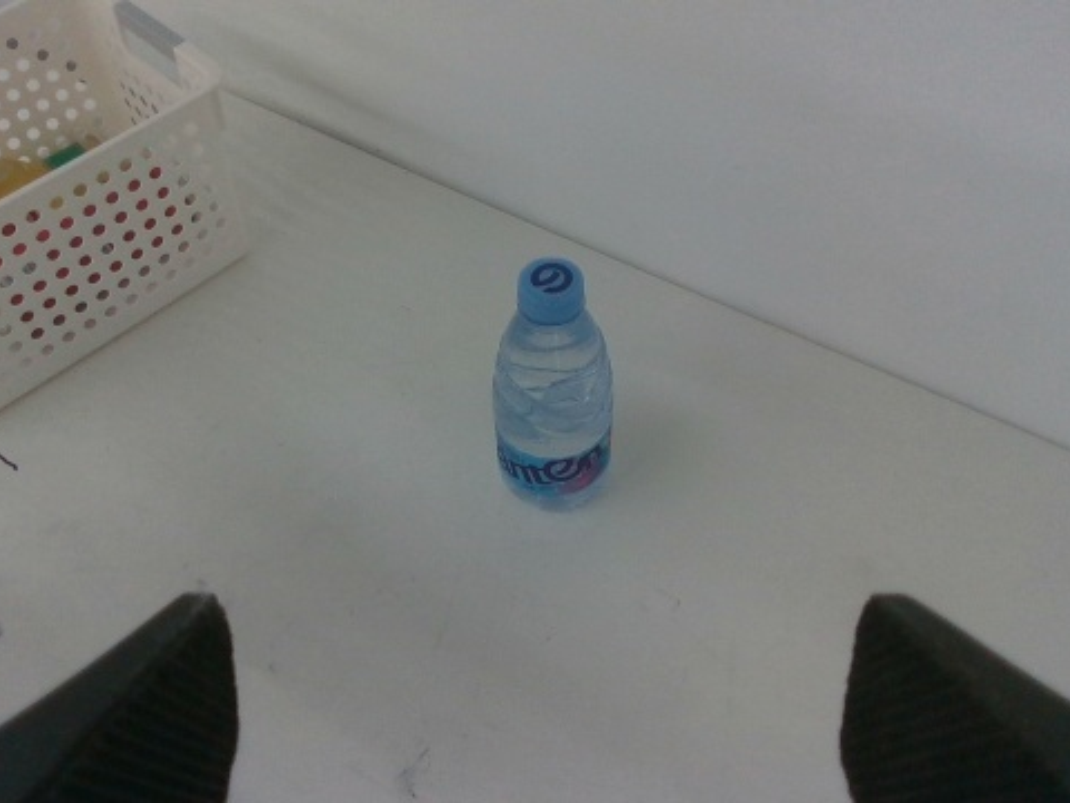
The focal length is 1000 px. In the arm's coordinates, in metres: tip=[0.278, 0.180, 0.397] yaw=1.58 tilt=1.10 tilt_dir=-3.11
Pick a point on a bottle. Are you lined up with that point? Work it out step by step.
Bottle: at (551, 384)
Spot straight below the gripper: below the picture
Offset right in the picture ≈ 0.016 m
Offset up in the picture ≈ 0.290 m
Picture right, in the arm's axes = (cos(yaw), sin(yaw)) = (cos(1.58), sin(1.58)) = (-0.009, 1.000)
Picture up, in the arm's axes = (-sin(yaw), cos(yaw)) = (-1.000, -0.009)
Move = offset right * picture right + offset up * picture up = 0.016 * (-0.009, 1.000) + 0.290 * (-1.000, -0.009) = (-0.290, 0.013) m
New position = tip + move = (0.278, 0.180) + (-0.290, 0.013) = (-0.012, 0.193) m
Length of the move = sqrt((-0.290)^2 + 0.013^2) = 0.290 m
Lined up (within 0.02 m)? 0.290 >= 0.02, so no
